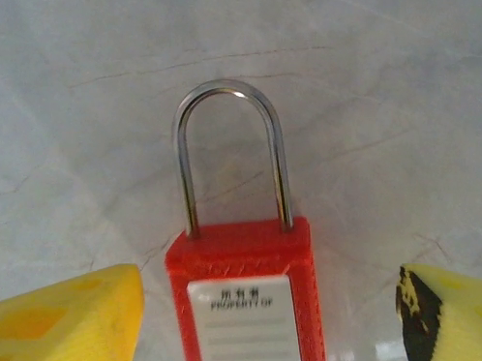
Where in the image can you see a white label? If it isn't there, say "NOT_FOUND".

(246, 319)

